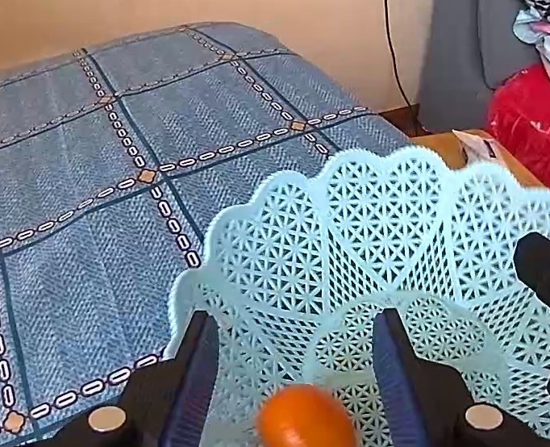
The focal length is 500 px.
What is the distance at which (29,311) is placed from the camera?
26.0cm

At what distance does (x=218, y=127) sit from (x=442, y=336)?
233 millimetres

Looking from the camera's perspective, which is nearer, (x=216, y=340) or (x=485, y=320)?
(x=216, y=340)

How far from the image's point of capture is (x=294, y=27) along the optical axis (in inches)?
50.76

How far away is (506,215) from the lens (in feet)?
0.853

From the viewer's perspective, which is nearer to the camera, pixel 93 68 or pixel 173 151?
pixel 173 151

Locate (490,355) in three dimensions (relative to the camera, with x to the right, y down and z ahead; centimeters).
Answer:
(11.3, 7.1, 23.8)

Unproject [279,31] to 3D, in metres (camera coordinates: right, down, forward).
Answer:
(0.009, -0.521, 1.278)

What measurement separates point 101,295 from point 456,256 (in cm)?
20.6

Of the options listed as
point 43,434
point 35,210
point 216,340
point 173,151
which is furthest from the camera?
point 173,151

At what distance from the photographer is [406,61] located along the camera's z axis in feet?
5.073

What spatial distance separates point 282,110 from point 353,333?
8.61 inches

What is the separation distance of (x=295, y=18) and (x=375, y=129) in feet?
3.306

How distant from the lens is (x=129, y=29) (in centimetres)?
109.0

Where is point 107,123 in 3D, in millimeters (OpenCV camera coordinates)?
(-140, -82, 392)

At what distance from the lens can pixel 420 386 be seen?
8.9 cm

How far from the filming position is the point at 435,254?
0.275 metres

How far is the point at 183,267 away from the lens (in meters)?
0.288

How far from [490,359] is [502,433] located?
185mm

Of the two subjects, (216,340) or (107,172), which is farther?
(107,172)

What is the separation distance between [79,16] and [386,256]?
1.023 metres

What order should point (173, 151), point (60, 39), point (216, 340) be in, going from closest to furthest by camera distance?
1. point (216, 340)
2. point (173, 151)
3. point (60, 39)

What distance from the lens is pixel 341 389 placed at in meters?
0.225
